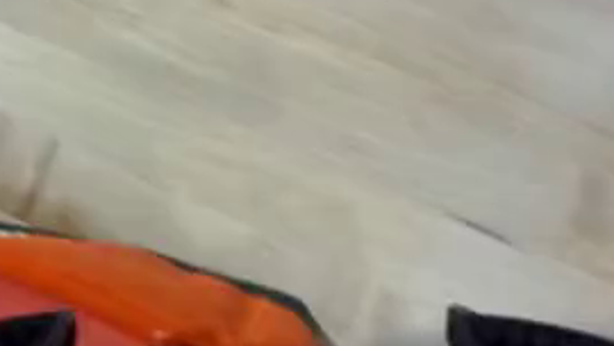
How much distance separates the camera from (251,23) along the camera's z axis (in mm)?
430

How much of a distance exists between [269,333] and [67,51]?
203 millimetres

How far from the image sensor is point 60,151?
1.389 ft

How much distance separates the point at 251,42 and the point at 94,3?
0.088 meters

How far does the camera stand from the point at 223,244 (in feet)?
1.323

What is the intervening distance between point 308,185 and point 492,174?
0.284ft

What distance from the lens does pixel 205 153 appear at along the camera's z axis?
0.416 m

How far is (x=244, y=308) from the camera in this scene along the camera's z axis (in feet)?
1.109

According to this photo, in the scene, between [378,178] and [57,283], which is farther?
[378,178]

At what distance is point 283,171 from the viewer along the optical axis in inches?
16.12

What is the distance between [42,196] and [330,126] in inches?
5.94

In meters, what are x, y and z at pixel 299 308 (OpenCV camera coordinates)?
(-0.004, 0.064, 0.386)

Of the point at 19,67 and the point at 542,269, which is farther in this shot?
the point at 19,67

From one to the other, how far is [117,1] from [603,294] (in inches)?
11.04

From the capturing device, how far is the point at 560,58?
0.409 metres

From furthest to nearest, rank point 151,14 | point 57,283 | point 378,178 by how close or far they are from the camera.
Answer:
point 151,14 > point 378,178 > point 57,283

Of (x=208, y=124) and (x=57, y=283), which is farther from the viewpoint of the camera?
(x=208, y=124)

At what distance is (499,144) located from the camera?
15.83 inches

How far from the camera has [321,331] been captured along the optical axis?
1.270 ft

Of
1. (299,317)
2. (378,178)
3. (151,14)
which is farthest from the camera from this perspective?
(151,14)

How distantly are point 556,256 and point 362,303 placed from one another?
0.296 ft

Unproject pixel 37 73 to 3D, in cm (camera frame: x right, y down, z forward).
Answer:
(-14.2, -5.2, 43.5)

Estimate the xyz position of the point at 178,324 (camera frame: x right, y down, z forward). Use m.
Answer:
(-0.049, 0.058, 0.311)
